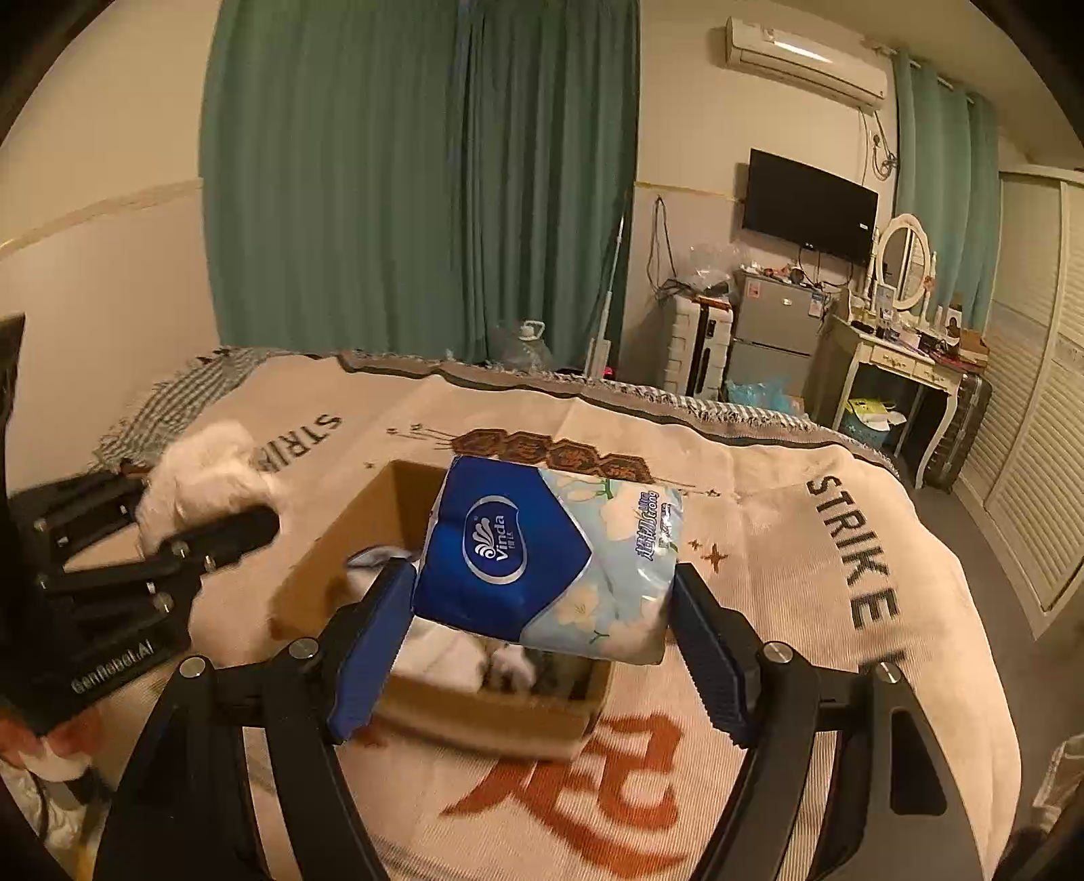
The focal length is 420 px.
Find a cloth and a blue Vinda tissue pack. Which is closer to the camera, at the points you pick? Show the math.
Cloth: pixel (197, 474), depth ≈ 12.7 cm
Blue Vinda tissue pack: pixel (534, 555), depth ≈ 10.7 cm
Depths: 10.7 < 12.7
Answer: blue Vinda tissue pack
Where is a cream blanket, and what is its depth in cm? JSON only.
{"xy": [778, 542], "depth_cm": 36.9}
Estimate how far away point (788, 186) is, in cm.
141.6
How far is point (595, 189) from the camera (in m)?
1.81
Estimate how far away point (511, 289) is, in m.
2.21
